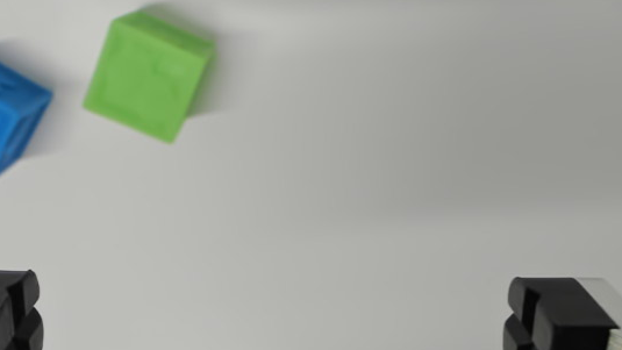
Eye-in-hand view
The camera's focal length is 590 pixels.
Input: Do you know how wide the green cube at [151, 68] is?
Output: 5.5 cm
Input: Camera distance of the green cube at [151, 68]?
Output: 32.7 cm
